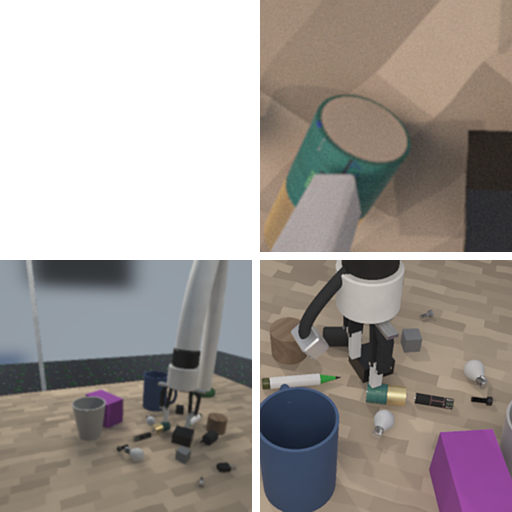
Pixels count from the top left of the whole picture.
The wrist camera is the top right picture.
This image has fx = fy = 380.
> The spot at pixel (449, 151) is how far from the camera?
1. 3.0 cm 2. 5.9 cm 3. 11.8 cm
3. 11.8 cm
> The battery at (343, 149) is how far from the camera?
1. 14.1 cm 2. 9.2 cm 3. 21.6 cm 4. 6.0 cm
2. 9.2 cm
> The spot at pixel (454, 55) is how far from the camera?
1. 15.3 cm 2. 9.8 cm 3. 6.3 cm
2. 9.8 cm
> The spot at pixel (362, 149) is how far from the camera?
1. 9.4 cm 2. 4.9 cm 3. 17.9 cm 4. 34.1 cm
1. 9.4 cm
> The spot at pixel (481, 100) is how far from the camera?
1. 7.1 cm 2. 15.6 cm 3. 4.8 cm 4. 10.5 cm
4. 10.5 cm
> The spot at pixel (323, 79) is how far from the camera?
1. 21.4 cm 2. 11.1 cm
2. 11.1 cm
